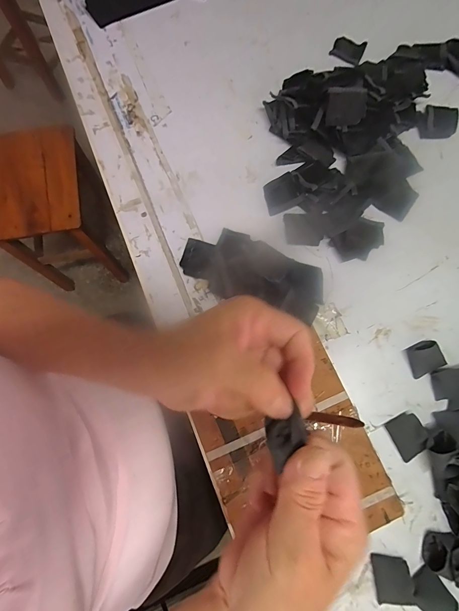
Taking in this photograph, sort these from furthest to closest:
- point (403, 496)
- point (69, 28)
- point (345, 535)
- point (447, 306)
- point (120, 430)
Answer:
point (69, 28) → point (447, 306) → point (403, 496) → point (120, 430) → point (345, 535)

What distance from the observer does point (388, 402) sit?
1.238ft

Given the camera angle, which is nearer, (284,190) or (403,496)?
(403,496)

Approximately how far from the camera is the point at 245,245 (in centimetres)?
41.8

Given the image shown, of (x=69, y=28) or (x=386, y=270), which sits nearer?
(x=386, y=270)

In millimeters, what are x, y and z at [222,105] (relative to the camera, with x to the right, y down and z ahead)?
(-11, -315, 490)

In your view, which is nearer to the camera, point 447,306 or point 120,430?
point 120,430

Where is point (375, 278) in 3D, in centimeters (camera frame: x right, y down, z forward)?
(19.6, -3.7, 41.7)

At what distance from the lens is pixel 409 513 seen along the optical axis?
0.342 metres

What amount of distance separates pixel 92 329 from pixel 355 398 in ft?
1.013

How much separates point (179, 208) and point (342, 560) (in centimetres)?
41.2

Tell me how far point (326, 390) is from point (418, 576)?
0.679 ft

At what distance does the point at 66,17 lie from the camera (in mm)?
547

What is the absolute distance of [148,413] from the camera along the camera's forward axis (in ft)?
1.143

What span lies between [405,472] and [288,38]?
0.679 meters

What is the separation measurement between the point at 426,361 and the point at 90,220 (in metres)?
1.196

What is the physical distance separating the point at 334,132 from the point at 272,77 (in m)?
0.163

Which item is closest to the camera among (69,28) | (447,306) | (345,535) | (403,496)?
(345,535)

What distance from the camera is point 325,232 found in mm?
426

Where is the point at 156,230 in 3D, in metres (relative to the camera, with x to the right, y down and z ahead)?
(-0.101, -0.104, 0.432)

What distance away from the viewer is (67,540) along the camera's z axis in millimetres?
208

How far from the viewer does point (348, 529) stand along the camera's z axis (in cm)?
15.5

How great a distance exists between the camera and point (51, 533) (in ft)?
0.649
